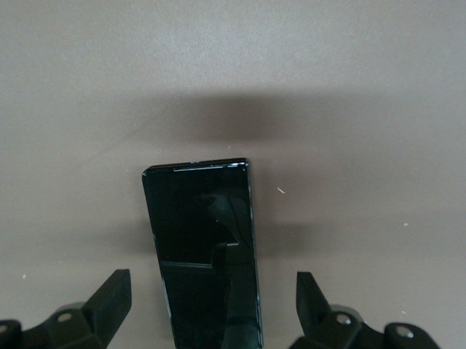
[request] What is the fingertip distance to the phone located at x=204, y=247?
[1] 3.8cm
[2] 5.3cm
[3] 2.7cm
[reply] 1
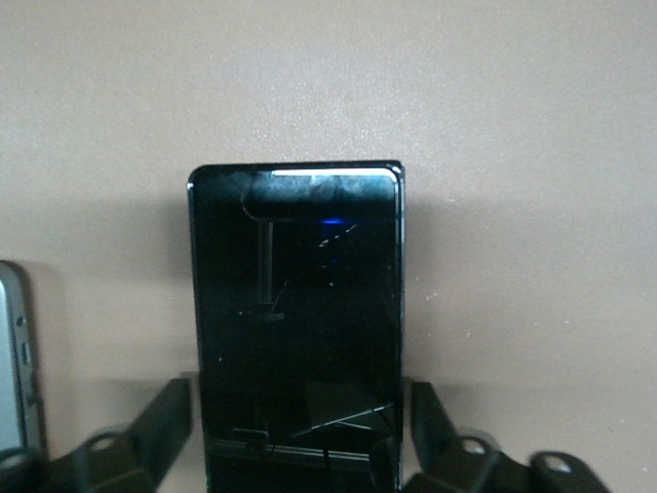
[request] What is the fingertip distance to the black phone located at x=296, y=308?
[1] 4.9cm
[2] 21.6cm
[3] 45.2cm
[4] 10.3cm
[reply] 1
